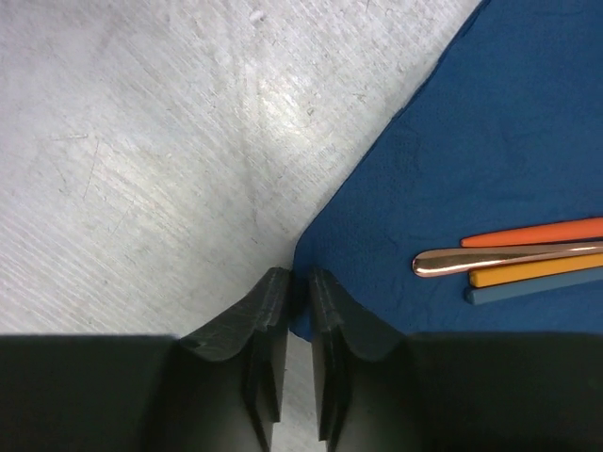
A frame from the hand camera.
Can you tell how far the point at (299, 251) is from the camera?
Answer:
Depth: 15.1 cm.
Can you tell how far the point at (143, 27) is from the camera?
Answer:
Depth: 13.0 cm.
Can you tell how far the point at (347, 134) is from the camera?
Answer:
Depth: 14.5 cm.
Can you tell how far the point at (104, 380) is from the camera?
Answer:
Depth: 3.1 cm.
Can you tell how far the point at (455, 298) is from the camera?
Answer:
Depth: 16.2 cm.
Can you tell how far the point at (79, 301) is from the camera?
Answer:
Depth: 14.4 cm.
